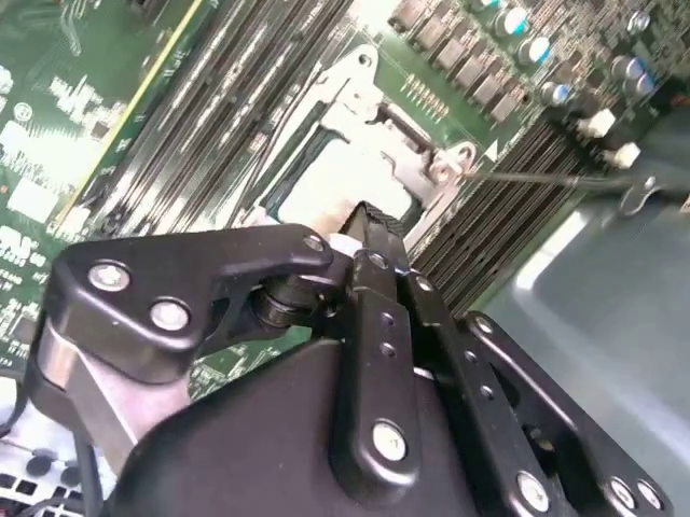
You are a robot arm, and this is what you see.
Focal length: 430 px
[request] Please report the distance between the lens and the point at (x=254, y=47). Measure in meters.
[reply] Roughly 0.150 m
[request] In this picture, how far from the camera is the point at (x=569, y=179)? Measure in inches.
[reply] Roughly 7.6 in
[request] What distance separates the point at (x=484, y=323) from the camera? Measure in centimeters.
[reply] Roughly 12.6 cm
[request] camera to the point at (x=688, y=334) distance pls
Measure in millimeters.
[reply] Roughly 140 mm
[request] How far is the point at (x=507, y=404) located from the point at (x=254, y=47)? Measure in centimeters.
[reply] Roughly 13.7 cm
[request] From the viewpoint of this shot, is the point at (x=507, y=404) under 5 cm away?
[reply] No
